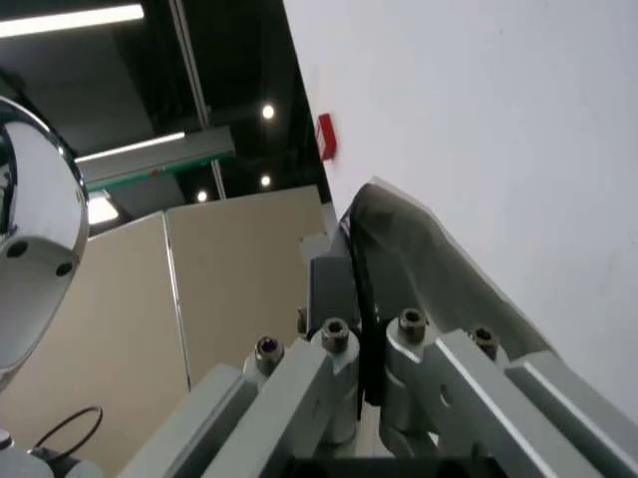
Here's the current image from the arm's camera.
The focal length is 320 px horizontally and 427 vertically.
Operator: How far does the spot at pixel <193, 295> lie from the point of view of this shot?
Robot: 2.416 m
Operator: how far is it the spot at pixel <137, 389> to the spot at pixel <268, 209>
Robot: 1.394 m
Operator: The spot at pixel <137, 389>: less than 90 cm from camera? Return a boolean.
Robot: false
